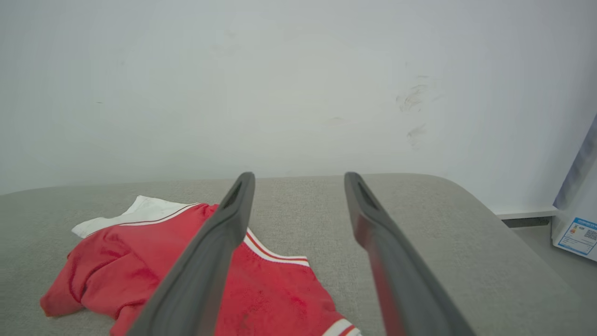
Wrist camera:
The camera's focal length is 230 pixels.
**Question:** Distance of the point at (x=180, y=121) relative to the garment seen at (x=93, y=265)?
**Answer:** 0.461 m

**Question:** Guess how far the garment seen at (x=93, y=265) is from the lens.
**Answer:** 0.241 m

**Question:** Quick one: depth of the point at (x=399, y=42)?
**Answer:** 0.525 m

